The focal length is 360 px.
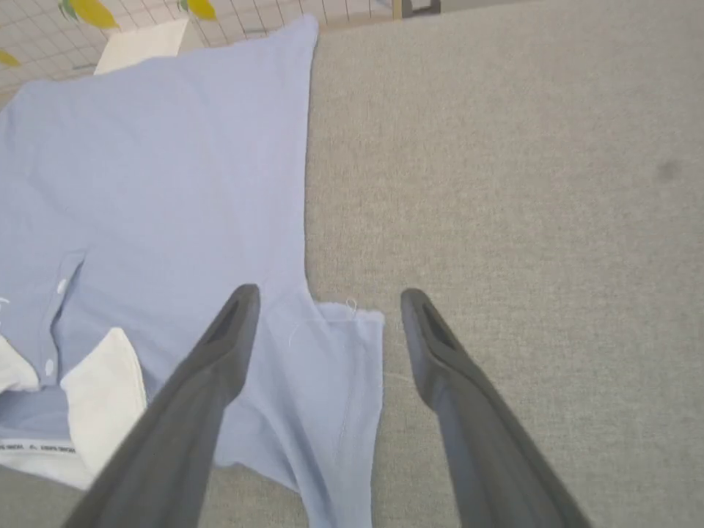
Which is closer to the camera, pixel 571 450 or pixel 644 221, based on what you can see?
pixel 571 450

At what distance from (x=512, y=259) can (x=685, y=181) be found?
0.414ft

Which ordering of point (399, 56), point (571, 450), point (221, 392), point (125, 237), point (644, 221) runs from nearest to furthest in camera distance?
point (221, 392) < point (571, 450) < point (644, 221) < point (125, 237) < point (399, 56)

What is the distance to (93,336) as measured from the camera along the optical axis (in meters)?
0.244

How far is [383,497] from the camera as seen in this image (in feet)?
0.626

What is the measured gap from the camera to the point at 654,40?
0.296 meters

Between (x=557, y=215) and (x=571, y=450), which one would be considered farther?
(x=557, y=215)

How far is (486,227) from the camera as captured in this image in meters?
0.243

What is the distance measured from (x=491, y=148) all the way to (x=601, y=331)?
5.40 inches

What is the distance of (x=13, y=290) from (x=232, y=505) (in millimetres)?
254

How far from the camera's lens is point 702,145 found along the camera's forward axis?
0.254m

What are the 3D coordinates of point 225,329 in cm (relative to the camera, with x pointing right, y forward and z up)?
(-3.1, 8.7, -1.6)

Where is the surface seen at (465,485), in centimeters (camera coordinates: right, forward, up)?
(2.1, 7.0, -4.2)

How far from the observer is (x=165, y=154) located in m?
0.306

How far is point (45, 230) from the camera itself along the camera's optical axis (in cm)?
28.9

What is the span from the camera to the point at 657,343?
0.698 ft

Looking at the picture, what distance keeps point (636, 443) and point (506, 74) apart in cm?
26.4

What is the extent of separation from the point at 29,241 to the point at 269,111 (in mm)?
241

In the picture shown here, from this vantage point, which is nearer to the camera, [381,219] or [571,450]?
[571,450]

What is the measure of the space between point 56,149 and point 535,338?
451mm

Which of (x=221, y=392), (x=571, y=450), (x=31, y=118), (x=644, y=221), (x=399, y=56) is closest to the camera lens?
(x=221, y=392)

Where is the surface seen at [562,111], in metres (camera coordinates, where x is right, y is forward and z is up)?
(0.153, 0.273, 0.110)

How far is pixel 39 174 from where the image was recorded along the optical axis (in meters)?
0.322
